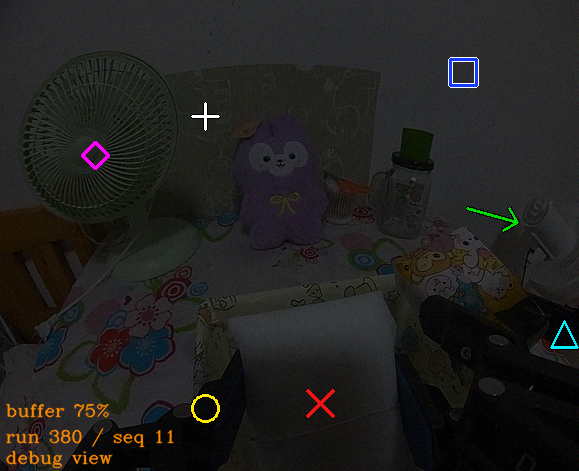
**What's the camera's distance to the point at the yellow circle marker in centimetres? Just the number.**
7.2

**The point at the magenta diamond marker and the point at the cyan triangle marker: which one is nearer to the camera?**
point at the cyan triangle marker

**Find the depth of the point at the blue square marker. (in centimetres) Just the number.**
45.9

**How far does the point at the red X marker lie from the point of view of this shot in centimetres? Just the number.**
9.0

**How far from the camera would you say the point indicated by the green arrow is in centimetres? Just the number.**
66.6

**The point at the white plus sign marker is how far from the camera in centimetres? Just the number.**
46.8

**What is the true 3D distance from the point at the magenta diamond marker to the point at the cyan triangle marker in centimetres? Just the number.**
40.6

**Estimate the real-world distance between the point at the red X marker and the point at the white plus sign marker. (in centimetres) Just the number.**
49.5

